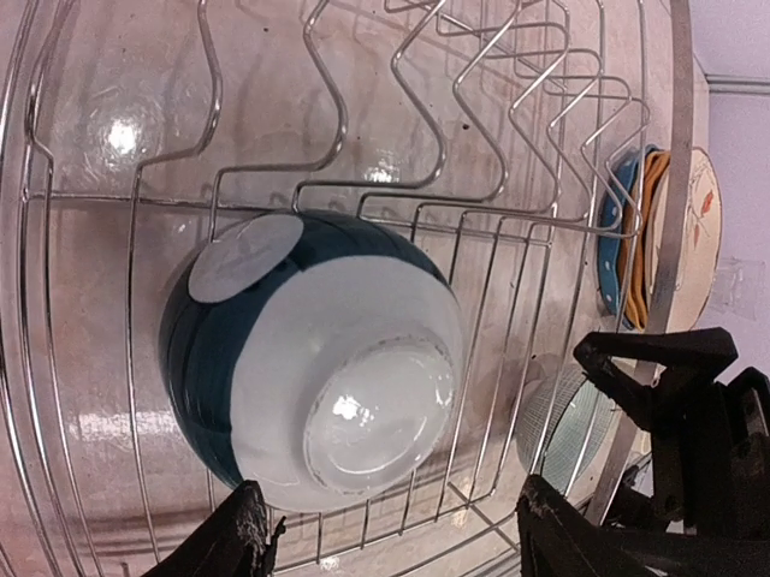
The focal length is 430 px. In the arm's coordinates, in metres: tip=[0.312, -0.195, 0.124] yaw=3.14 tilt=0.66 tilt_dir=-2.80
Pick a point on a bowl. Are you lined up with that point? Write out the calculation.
Bowl: pixel (314, 341)
Going straight down, the gripper lands at: (340, 453)
Error right in the picture ≈ -0.003 m
Error up in the picture ≈ 0.034 m
Picture right, in the arm's axes = (cos(yaw), sin(yaw)) = (cos(3.14), sin(3.14)) = (-1.000, 0.002)
Picture up, in the arm's axes = (-sin(yaw), cos(yaw)) = (-0.002, -1.000)
Move = error right · picture right + error up · picture up = -0.003 · (-1.000, 0.002) + 0.034 · (-0.002, -1.000) = (0.003, -0.034) m
Target = tip + move = (0.312, -0.195) + (0.003, -0.034) = (0.315, -0.229) m
Distance to move = √(0.003² + (-0.034)²) = 0.034 m
Lined up (within 0.02 m)? 0.034 ≥ 0.02, so no
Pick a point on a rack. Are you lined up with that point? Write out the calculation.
Rack: pixel (511, 237)
Going straight down, the gripper lands at: (340, 453)
Error right in the picture ≈ 0.186 m
Error up in the picture ≈ 0.036 m
Picture right, in the arm's axes = (cos(yaw), sin(yaw)) = (cos(3.14), sin(3.14)) = (-1.000, 0.002)
Picture up, in the arm's axes = (-sin(yaw), cos(yaw)) = (-0.002, -1.000)
Move = error right · picture right + error up · picture up = 0.186 · (-1.000, 0.002) + 0.036 · (-0.002, -1.000) = (-0.186, -0.036) m
Target = tip + move = (0.312, -0.195) + (-0.186, -0.036) = (0.126, -0.231) m
Distance to move = √((-0.186)² + (-0.036)²) = 0.189 m
Lined up (within 0.02 m)? 0.189 ≥ 0.02, so no
